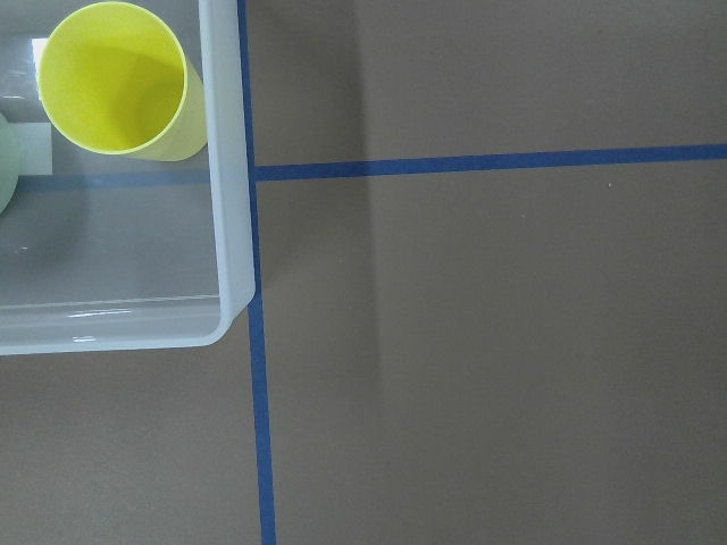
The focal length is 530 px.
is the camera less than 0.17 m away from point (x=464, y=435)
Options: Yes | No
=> No
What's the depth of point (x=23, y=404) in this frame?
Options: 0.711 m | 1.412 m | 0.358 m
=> 0.358 m
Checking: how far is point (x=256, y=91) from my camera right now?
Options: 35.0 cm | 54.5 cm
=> 35.0 cm
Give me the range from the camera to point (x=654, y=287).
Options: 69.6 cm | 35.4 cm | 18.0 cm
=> 35.4 cm
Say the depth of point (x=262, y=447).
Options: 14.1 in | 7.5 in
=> 14.1 in
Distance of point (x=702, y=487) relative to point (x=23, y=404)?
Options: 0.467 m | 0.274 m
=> 0.467 m
